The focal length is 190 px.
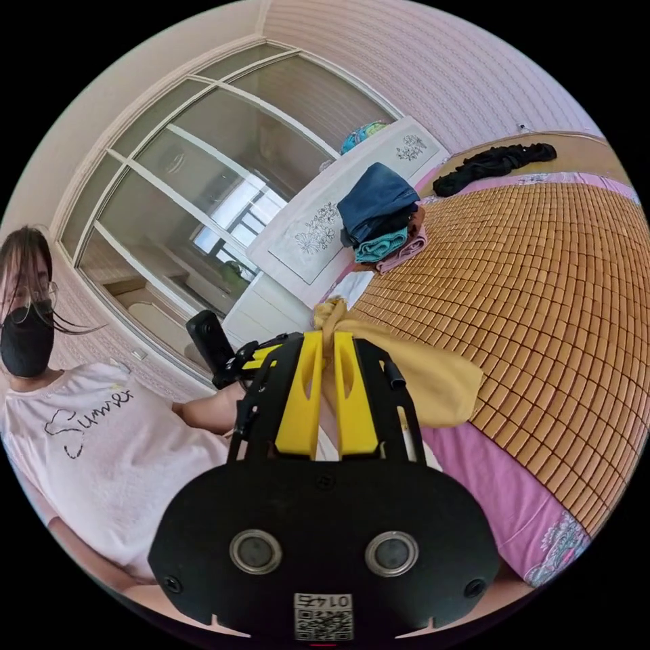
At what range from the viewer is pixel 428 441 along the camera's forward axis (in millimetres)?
293

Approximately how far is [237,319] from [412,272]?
1.131 m

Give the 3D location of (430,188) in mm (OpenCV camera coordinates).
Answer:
(676, -931, 911)

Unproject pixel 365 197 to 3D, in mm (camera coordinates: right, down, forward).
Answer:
(150, -511, 606)

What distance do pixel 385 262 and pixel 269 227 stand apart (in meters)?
0.722

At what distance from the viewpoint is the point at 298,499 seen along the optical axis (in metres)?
0.039

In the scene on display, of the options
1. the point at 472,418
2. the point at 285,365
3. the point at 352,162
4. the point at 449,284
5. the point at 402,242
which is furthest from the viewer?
the point at 352,162

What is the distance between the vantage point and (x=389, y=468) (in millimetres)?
46

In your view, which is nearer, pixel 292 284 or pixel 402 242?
pixel 402 242

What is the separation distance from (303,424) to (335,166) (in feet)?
4.689

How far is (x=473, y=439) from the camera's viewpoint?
8.89 inches

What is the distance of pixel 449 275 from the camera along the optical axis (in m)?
0.468

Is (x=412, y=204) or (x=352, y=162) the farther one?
(x=352, y=162)

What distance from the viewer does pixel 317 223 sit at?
1.063 metres

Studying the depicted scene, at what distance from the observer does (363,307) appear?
745 mm

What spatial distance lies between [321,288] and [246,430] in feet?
3.864

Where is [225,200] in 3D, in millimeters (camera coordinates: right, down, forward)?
(-701, -918, 1029)

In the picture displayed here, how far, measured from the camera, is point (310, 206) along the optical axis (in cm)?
102.0

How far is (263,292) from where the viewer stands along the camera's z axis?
1217 millimetres

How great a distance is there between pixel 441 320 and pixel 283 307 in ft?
3.407

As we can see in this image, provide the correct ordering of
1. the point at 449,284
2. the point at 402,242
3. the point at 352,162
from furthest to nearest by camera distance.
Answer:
the point at 352,162
the point at 402,242
the point at 449,284

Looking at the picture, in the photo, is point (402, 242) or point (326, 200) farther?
point (326, 200)

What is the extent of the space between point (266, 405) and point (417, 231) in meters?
0.771
